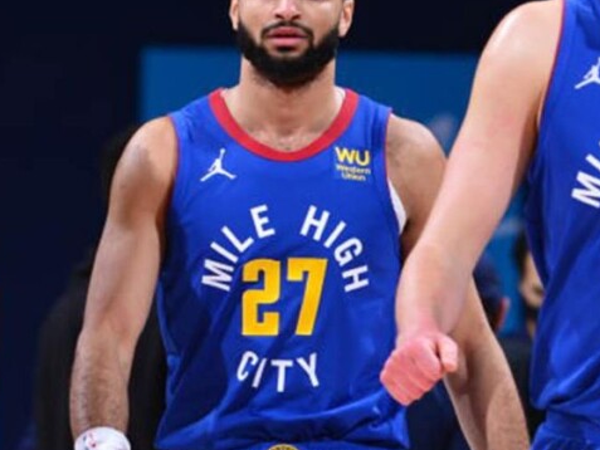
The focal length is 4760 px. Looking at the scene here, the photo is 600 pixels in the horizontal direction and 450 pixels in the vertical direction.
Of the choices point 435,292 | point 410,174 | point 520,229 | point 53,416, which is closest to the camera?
point 435,292

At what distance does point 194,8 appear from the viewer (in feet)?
65.7

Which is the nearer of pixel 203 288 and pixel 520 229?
pixel 203 288

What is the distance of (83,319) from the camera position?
12.2 meters

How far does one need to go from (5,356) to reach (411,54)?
214 centimetres

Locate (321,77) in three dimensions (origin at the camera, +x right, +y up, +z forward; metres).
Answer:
(0.05, 0.35, 11.23)

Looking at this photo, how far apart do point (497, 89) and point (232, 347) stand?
1.41 meters

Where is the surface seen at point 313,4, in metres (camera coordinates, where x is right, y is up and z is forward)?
(0.03, 0.52, 11.26)

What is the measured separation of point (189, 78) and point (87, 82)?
0.44 m

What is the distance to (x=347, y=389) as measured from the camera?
35.4 feet

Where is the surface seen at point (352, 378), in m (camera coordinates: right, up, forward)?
(0.12, -0.35, 10.81)

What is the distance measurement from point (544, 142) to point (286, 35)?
1.59 meters

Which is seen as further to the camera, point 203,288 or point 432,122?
point 432,122

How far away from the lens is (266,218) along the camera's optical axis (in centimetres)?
1090

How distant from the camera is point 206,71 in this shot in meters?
19.9

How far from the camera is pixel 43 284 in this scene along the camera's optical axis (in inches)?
785

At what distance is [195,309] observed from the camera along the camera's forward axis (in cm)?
1092

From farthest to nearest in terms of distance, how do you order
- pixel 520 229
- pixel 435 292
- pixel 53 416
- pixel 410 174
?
pixel 520 229 > pixel 53 416 > pixel 410 174 > pixel 435 292

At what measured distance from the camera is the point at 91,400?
10.8m

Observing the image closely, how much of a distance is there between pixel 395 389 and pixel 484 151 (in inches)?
37.5

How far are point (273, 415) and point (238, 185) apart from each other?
0.61 metres

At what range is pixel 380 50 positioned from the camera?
2012 cm
